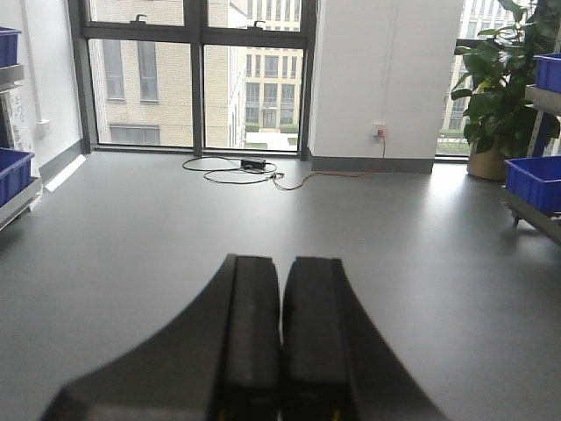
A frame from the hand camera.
The spot at column 213, row 88 is how far from the spot at column 72, row 29? [metres]
1.08
What is the true 3D distance from the spot at column 407, row 278 to the spot at column 140, row 232? [metres]
1.31
What is the distance between the camera and the spot at column 72, row 29? [metres]
3.16
Which one is more in the foreground, the spot at column 140, row 232 or the spot at column 18, row 345?
spot at column 18, row 345
Please verify whether the lens is less than 5 m from the spot at column 22, row 28.
yes
Out of the spot at column 213, row 88 and the spot at column 407, row 278, which is closer in?
spot at column 407, row 278
What's the camera's distance to the spot at column 188, row 373? [metres]
0.07
